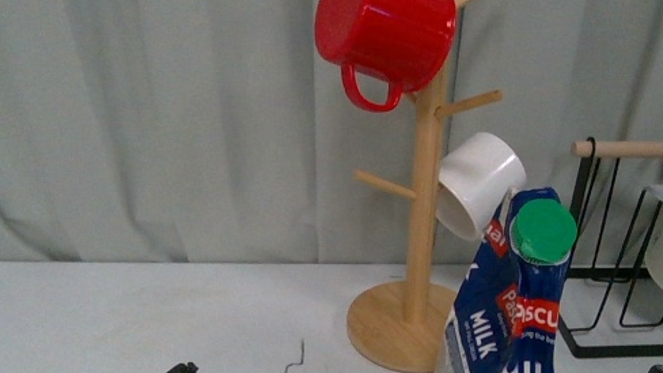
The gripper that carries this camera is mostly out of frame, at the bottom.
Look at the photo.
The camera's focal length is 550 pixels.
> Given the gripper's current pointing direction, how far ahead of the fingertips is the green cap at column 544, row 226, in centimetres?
15.4 centimetres
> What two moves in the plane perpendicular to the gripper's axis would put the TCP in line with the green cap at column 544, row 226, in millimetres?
right: 79 millimetres, down: 49 millimetres
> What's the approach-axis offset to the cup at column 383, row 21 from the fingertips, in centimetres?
26.6 centimetres
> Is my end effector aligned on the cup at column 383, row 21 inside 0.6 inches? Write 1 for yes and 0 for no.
0
